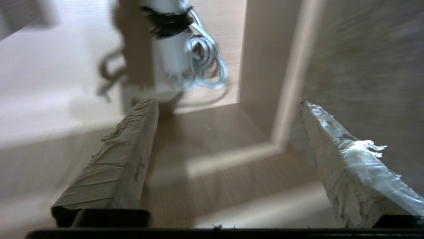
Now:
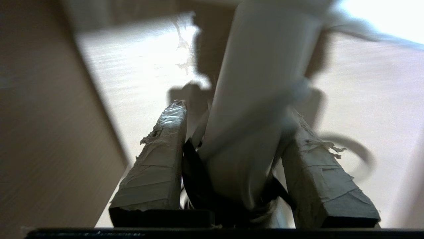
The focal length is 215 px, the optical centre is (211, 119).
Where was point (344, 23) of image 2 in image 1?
out of view
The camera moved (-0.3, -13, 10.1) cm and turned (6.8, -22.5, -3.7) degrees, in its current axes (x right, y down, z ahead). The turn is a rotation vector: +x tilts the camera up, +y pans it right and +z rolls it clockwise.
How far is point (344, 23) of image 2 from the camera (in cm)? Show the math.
In image 1: out of view, so can't triangulate
Depth by eye ~ 11.9 cm
